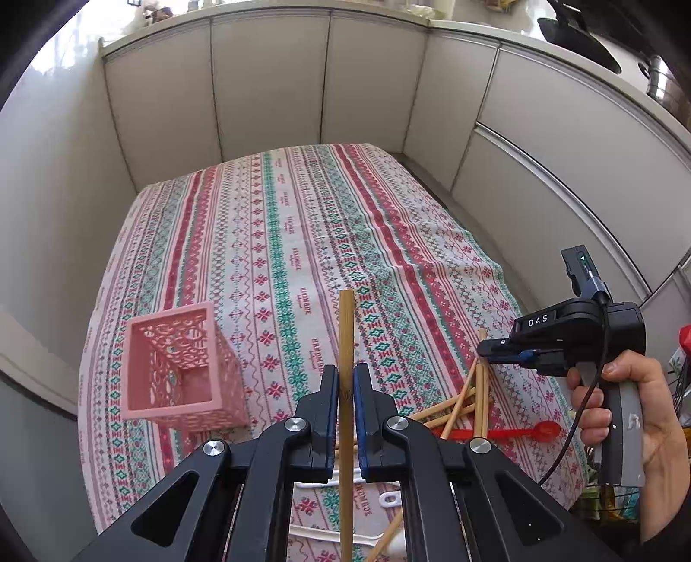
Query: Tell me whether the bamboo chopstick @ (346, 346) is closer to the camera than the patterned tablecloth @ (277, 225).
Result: Yes
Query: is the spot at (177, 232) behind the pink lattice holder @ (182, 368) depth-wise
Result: Yes
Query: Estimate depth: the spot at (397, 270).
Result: 33.4 centimeters
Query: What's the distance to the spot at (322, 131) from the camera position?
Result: 91.2 centimeters
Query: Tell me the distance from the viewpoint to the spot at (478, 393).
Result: 24.9 centimeters
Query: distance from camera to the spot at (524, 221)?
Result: 63.4 centimeters
